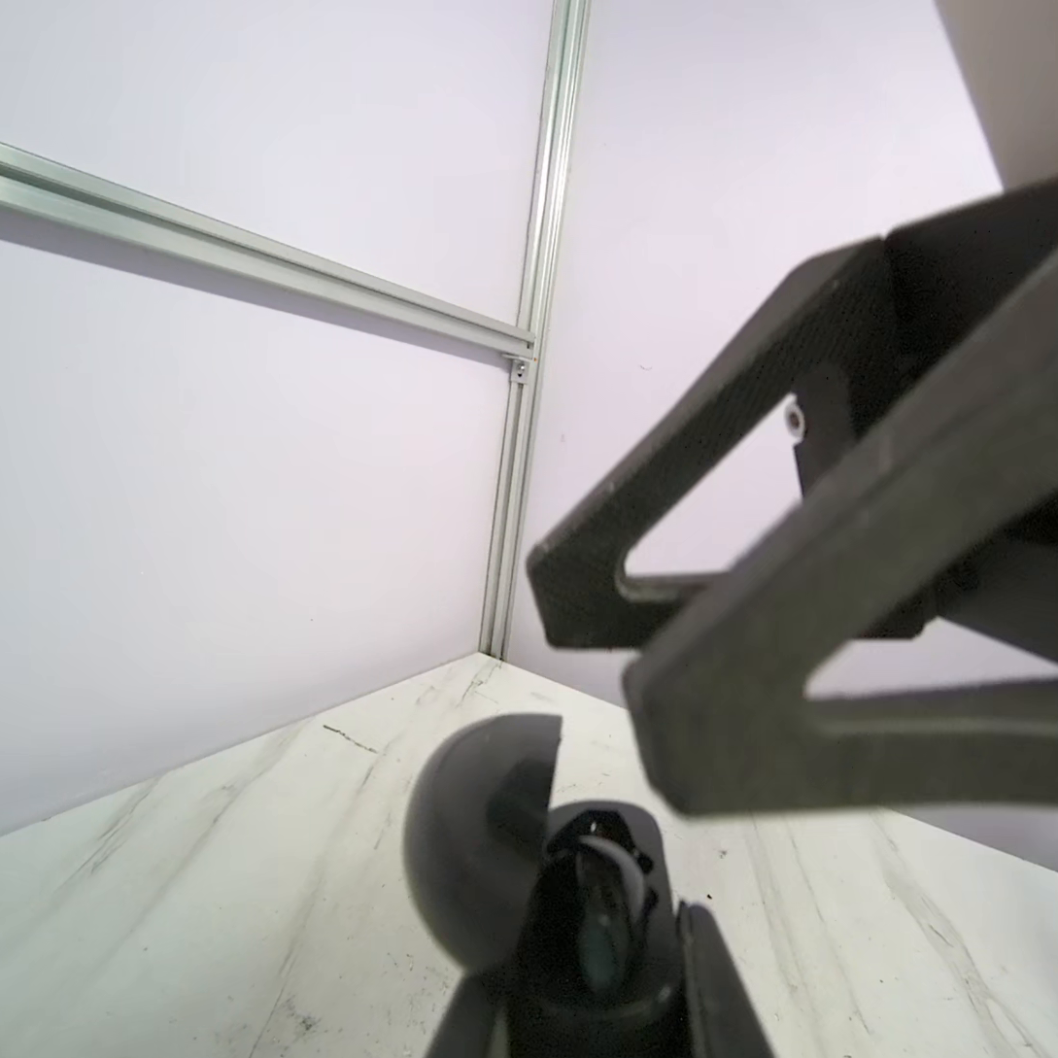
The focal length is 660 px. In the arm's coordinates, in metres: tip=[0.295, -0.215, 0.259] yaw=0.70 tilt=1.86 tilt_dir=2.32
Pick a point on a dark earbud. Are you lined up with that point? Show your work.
Dark earbud: pixel (601, 909)
Where the gripper would land if lowered straight down: (605, 945)
Error right in the picture ~ -0.002 m
Error up in the picture ~ -0.014 m, ignoring height (the point only appears above the landing spot because of the viewpoint)
Picture right, in the arm's axes = (cos(yaw), sin(yaw)) = (cos(0.70), sin(0.70)) = (0.765, 0.644)
Picture up, in the arm's axes = (-sin(yaw), cos(yaw)) = (-0.644, 0.765)
Move = error right * picture right + error up * picture up = -0.002 * (0.765, 0.644) + (-0.014) * (-0.644, 0.765) = (0.007, -0.012) m
New position = tip + move = (0.295, -0.215) + (0.007, -0.012) = (0.302, -0.227) m
Distance to move = sqrt(0.007**2 + (-0.012)**2) = 0.014 m
Lined up (within 0.02 m)? 0.014 < 0.02, so yes
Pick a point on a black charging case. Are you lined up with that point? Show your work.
Black charging case: pixel (597, 1018)
Where the gripper would land if lowered straight down: (605, 945)
Error right in the picture ~ -0.002 m
Error up in the picture ~ -0.024 m
Picture right, in the arm's axes = (cos(yaw), sin(yaw)) = (cos(0.70), sin(0.70)) = (0.765, 0.644)
Picture up, in the arm's axes = (-sin(yaw), cos(yaw)) = (-0.644, 0.765)
Move = error right * picture right + error up * picture up = -0.002 * (0.765, 0.644) + (-0.024) * (-0.644, 0.765) = (0.014, -0.020) m
New position = tip + move = (0.295, -0.215) + (0.014, -0.020) = (0.309, -0.235) m
Distance to move = sqrt(0.014**2 + (-0.020)**2) = 0.024 m
Lined up (within 0.02 m)? 0.024 >= 0.02, so no
